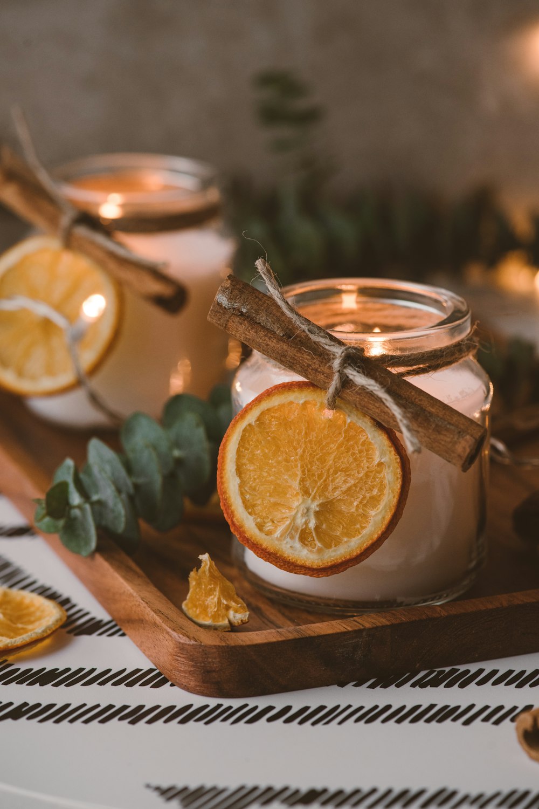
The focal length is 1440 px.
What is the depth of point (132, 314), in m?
0.527
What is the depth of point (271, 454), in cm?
39.3
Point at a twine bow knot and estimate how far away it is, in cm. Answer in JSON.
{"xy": [340, 360], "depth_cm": 37.7}
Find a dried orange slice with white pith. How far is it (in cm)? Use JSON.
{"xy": [309, 480], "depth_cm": 38.9}
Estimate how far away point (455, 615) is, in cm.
39.5
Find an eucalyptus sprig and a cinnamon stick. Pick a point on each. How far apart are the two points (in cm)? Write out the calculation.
Eucalyptus sprig: pixel (138, 475), depth ≈ 44.8 cm
Cinnamon stick: pixel (317, 367), depth ≈ 38.7 cm
Offset across the image ≈ 6.2 cm
Depth offset = 44.8 − 38.7 = 6.1 cm
Distance = √(offset across the image² + depth offset²) = √(6.2² + 6.1²) = 8.7 cm
